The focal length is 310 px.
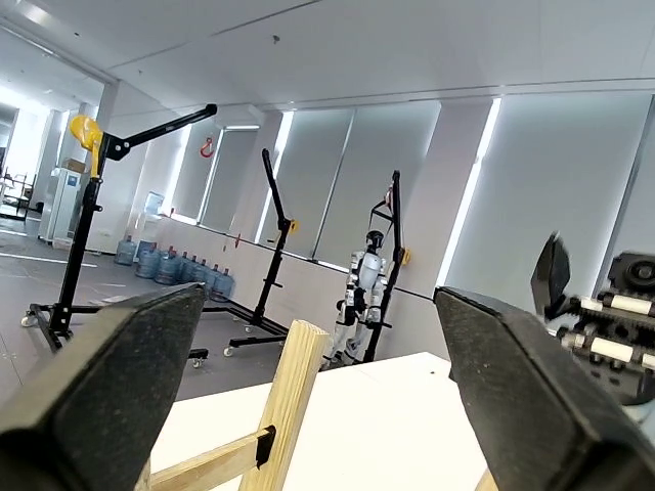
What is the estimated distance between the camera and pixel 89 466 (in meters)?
0.050

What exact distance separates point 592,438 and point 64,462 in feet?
0.316

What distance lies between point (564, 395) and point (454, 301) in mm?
32

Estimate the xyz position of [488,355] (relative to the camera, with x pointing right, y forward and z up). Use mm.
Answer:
(37, 72, -20)

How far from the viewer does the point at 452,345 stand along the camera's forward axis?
9.0 centimetres

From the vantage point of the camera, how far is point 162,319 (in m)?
0.074

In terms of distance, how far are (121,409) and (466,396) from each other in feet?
0.263

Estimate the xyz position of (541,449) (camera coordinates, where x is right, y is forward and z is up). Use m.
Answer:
(0.050, 0.072, -0.042)

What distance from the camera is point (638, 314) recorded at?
209 millimetres

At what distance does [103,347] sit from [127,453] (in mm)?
24

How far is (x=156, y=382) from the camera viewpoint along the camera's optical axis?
7.3 centimetres

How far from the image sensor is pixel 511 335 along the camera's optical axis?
0.068 metres

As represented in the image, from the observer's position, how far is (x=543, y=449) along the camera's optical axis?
72 mm

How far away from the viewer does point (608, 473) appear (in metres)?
0.068

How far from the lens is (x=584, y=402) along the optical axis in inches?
2.71

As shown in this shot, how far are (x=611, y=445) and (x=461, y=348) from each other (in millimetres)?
34

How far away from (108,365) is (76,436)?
0.012 m

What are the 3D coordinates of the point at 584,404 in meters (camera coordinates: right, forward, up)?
(0.057, 0.068, -0.030)
